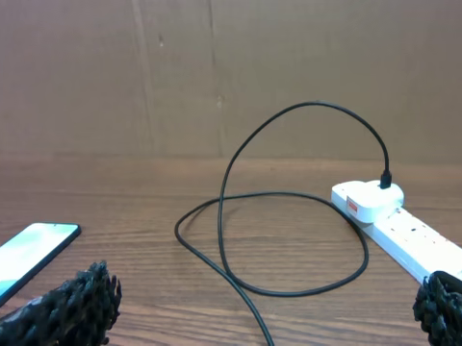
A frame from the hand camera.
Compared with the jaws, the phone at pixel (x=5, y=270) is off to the left.
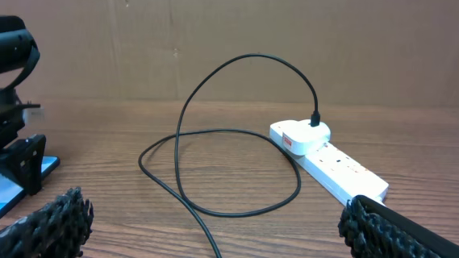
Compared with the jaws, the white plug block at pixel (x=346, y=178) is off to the right.
